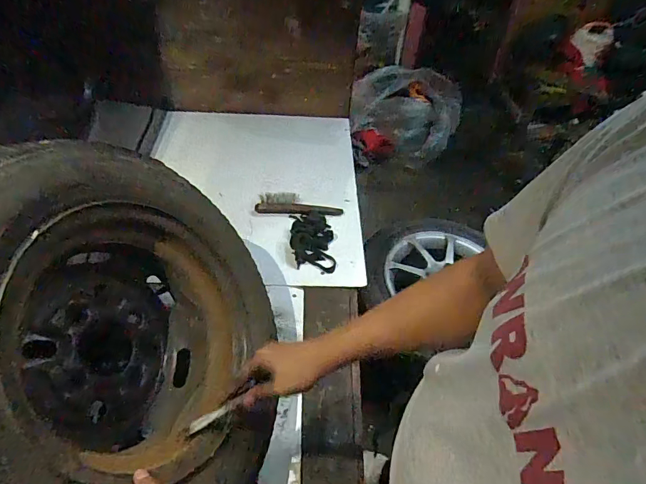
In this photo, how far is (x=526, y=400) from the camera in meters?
0.227

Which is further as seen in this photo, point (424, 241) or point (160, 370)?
point (424, 241)

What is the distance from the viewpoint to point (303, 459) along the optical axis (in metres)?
0.633

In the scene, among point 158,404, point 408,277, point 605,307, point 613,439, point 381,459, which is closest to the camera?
point 613,439

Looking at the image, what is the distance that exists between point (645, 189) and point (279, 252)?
732mm

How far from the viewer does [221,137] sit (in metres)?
1.086

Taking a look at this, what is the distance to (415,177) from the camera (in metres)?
2.065

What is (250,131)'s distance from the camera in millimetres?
1124

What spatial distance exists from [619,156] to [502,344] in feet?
0.414

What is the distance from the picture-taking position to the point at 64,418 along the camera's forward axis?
46.6 centimetres

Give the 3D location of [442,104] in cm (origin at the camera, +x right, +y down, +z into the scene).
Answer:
(56.6, -65.1, 193.6)

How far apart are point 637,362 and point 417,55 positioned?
78.98 inches

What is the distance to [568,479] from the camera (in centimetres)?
19.3

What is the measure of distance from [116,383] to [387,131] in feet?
5.578

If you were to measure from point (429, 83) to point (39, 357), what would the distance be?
6.197 ft

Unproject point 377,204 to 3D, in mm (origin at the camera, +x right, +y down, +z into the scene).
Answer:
(290, -199, 2169)

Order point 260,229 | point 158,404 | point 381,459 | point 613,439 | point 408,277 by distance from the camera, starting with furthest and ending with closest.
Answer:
point 408,277 → point 260,229 → point 381,459 → point 158,404 → point 613,439

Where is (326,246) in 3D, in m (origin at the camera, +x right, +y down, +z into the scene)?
(0.007, 0.010, 0.908)

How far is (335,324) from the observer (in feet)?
2.656

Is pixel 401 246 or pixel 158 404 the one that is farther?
pixel 401 246

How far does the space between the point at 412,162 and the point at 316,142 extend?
0.957 m

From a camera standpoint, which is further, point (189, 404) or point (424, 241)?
point (424, 241)

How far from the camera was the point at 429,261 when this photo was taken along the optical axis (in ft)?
4.210
